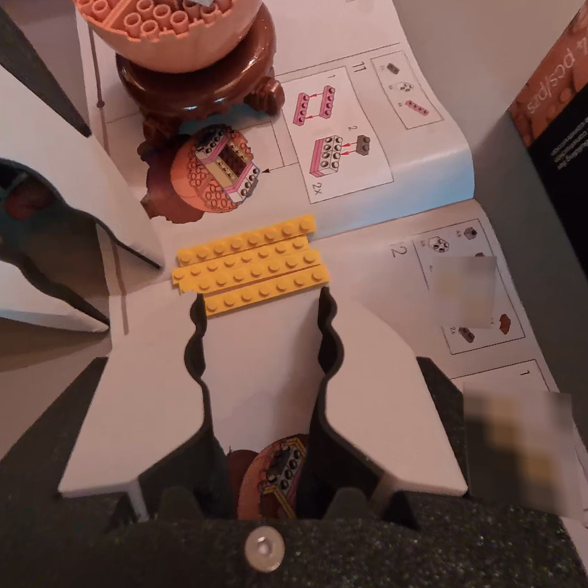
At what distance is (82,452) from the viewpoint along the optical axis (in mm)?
61

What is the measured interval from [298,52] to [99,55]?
0.382 ft

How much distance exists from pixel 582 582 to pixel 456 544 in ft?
0.056

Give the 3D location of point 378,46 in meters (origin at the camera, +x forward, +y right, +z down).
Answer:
(0.192, 0.042, -0.130)

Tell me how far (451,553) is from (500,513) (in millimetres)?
13

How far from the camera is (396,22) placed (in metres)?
0.196

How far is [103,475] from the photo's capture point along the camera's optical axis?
57mm

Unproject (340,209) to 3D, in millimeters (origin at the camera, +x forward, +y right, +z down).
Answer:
(157, 19, -37)

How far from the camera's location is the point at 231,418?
137 millimetres

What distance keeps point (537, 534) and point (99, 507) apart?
0.242 feet

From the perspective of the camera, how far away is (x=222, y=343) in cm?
14.5

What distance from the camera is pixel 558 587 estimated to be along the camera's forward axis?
4.9 cm

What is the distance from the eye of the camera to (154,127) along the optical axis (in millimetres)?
163

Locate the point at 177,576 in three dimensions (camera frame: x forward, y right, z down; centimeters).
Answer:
(4.2, -1.7, 3.9)

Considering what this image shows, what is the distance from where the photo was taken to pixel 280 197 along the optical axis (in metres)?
0.159

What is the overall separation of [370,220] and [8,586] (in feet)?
0.524

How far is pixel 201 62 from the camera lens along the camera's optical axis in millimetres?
141
